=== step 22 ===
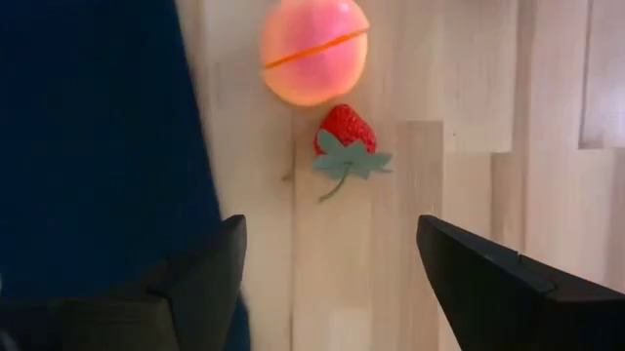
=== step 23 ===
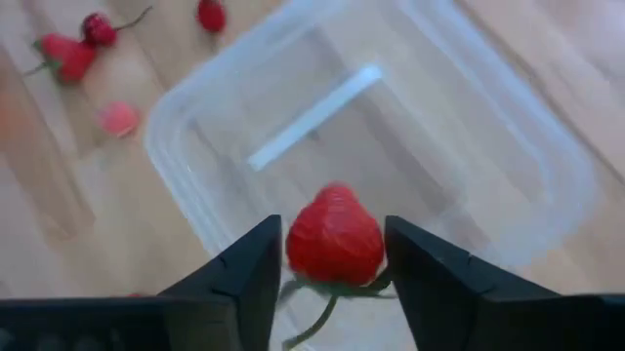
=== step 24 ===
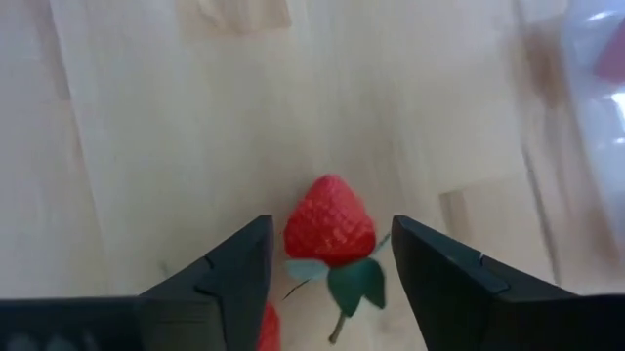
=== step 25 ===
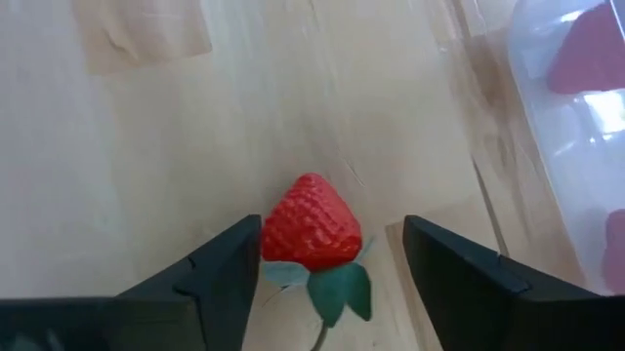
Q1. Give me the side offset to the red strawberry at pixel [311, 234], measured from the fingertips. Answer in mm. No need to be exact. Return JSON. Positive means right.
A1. {"right_mm": -11}

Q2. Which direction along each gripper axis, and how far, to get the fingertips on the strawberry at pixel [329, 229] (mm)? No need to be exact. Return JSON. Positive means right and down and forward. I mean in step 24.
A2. {"right_mm": -5, "down_mm": -4, "forward_mm": -7}

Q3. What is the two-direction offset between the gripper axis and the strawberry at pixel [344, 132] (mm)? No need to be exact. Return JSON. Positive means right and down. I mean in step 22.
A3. {"right_mm": 6, "down_mm": -19}

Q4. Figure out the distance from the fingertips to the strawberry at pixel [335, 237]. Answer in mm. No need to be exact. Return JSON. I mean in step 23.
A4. {"result_mm": 22}

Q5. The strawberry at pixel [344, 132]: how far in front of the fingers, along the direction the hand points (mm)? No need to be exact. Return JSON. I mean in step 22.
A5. {"result_mm": 67}

